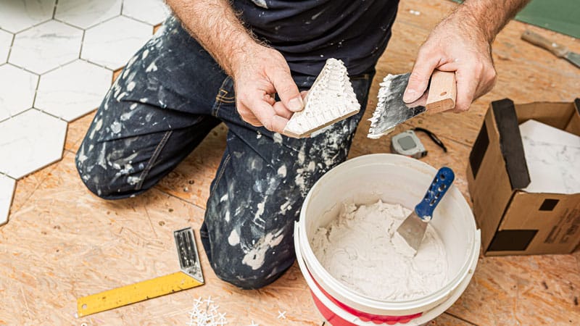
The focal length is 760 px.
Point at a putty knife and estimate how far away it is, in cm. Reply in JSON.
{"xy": [425, 209], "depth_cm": 125.1}
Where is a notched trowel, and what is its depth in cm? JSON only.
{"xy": [406, 111], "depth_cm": 110.4}
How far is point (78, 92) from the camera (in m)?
1.62
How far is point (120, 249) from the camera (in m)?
1.38
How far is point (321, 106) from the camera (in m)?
1.12
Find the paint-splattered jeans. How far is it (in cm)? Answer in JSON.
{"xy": [246, 169], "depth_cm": 130.4}
